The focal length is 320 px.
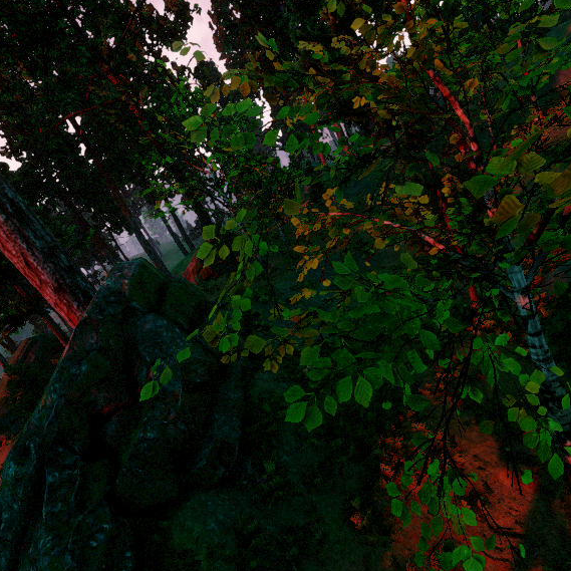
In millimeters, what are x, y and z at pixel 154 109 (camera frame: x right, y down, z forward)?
(-6455, -8571, 15902)

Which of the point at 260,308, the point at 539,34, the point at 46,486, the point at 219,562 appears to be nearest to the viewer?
the point at 219,562

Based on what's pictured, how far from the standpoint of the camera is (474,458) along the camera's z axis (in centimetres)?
574

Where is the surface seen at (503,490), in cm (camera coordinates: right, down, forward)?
(355, 335, 518)

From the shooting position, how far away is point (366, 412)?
289 inches

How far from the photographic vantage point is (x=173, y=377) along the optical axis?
24.0ft

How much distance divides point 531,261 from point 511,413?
11.7 meters

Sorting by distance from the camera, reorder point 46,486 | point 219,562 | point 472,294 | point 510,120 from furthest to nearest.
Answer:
point 510,120 > point 472,294 > point 46,486 > point 219,562

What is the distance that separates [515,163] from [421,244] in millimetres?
8265

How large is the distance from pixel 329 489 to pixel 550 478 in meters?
3.69

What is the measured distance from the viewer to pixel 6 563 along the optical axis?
616 cm

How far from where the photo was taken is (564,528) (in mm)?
4445

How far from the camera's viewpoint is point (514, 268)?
391 cm

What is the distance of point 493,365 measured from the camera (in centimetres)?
210

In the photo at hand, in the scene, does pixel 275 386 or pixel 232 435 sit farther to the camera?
pixel 275 386

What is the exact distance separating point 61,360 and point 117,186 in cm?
4053

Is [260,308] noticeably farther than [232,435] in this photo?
Yes

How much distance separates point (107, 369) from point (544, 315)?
10.7 m

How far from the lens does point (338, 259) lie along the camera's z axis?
19.7 meters

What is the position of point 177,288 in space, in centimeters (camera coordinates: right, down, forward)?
(-349, 12, 1028)

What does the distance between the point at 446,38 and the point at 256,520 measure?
24.3ft

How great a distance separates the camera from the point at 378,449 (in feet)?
21.2
